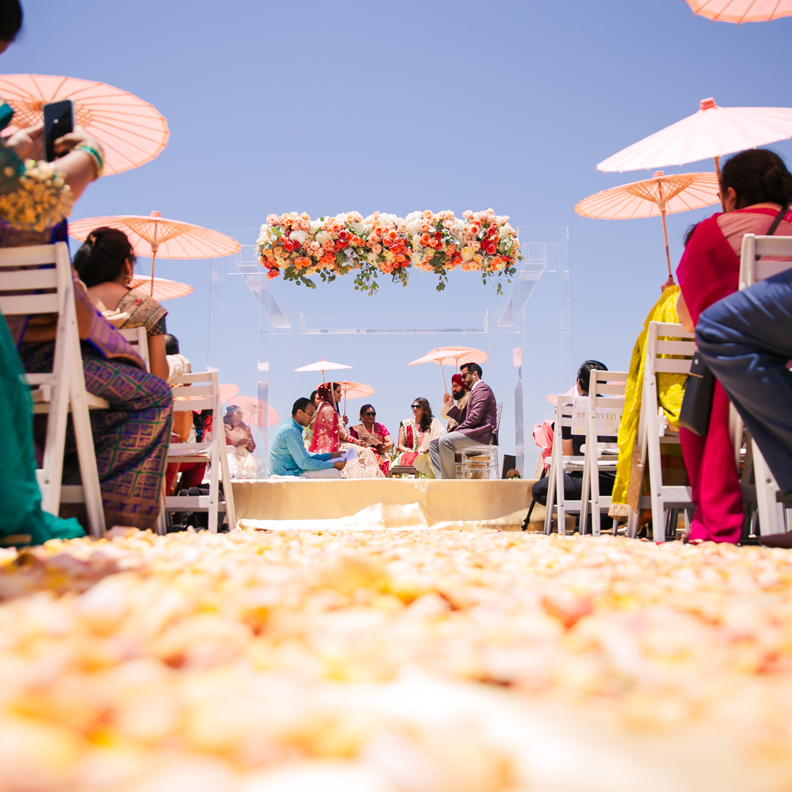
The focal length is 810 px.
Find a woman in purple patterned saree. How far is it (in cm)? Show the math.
Position in the image: (108, 381)
Edges: (41, 234), (153, 526)
Apparent size = sqrt((153 - 41)^2 + (526 - 234)^2) = 313 px
True size: about 83.0 cm
Depth = focal length * true size / apparent size = 810 * 83.0 / 313 = 214.8 cm
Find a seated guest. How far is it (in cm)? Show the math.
Position in the image: (710, 284)
Edges: (703, 541), (753, 148)
Apparent size = sqrt((753 - 703)^2 + (541 - 148)^2) = 396 px
True size: about 100.5 cm
Depth = focal length * true size / apparent size = 810 * 100.5 / 396 = 205.6 cm
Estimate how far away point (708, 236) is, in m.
2.07
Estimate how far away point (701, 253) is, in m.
2.07
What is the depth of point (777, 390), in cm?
166.3
